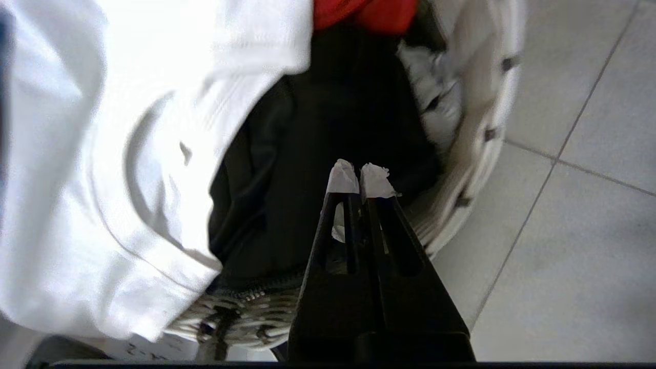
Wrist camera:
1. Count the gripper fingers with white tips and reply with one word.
Two
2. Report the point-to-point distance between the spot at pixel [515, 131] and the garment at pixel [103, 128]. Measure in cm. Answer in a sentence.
The distance separating the spot at pixel [515, 131] and the garment at pixel [103, 128] is roughly 51.2 cm.
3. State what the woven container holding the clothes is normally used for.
It is normally used for holding laundry or other household items.
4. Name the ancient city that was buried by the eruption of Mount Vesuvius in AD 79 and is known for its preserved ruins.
The city was Pompeii.
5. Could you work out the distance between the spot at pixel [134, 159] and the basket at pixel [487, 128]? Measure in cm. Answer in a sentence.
The straight-line distance between the spot at pixel [134, 159] and the basket at pixel [487, 128] is 21.1 cm.
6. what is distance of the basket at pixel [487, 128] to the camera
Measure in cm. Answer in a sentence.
The range from the camera to the basket at pixel [487, 128] is 17.8 cm.
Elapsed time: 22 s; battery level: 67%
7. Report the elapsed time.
22 seconds
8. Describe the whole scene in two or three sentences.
A black gripper with white-covered tips is held over a light woven basket filled with fabric items. White, black and red cloth can be seen, with the white piece on the left. The basket stands on a pale tiled floor.
